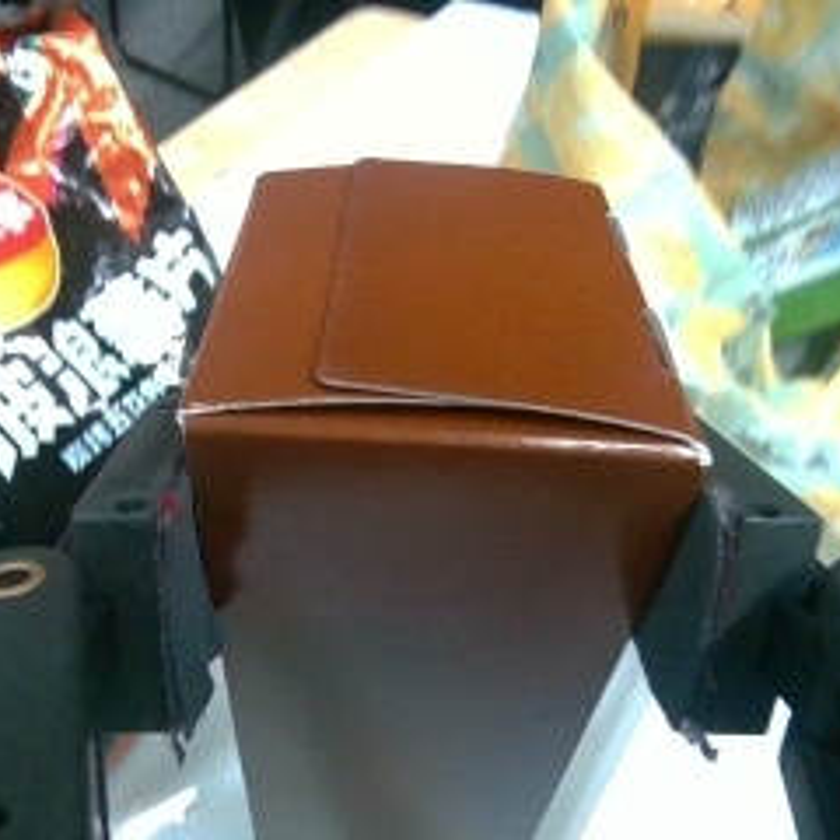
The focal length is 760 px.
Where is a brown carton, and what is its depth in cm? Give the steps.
Location: (446, 446)
Edge pixels: (197, 500), (694, 500)
Size in the image = 694 - 197 = 497 px
Physical size ~ 5.3 cm
Distance = focal length * physical size / size in the image = 760 * 5.3 / 497 = 8.1 cm
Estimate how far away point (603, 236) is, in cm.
11.3
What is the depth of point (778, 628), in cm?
7.6
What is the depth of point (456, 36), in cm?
57.4
